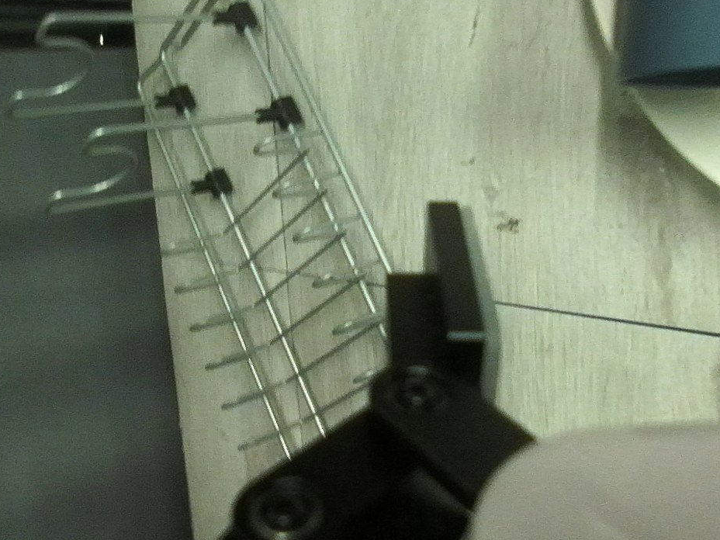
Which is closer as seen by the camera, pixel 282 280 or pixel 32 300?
pixel 282 280

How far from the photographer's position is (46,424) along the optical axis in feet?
2.090

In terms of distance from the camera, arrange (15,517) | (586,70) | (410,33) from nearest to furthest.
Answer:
(586,70) < (410,33) < (15,517)

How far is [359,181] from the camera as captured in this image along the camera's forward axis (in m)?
0.473

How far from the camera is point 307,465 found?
0.103 metres

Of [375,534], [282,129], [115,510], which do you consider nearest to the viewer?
[375,534]

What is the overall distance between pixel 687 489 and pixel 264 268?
48.6 cm

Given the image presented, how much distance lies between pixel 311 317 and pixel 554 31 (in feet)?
0.789

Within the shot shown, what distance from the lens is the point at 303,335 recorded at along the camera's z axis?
1.759 ft

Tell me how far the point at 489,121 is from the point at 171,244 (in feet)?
1.038

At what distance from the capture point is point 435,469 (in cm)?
9.6

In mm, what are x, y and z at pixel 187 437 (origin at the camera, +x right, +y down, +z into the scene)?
(-138, 134, 678)

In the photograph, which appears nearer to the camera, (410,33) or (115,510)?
(410,33)

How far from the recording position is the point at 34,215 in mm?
631

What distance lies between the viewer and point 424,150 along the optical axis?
43.3cm

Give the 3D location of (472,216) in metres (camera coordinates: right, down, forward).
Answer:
(0.057, -0.027, 0.418)

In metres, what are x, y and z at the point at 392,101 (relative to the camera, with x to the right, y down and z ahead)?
(0.018, -0.090, 0.443)

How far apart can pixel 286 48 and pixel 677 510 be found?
42.8cm

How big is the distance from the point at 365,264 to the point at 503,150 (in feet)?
0.390

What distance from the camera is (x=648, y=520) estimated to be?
0.238 feet

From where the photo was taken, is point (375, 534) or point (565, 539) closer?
point (565, 539)

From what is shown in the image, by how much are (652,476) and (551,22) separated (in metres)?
0.321

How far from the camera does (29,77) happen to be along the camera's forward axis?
24.67 inches
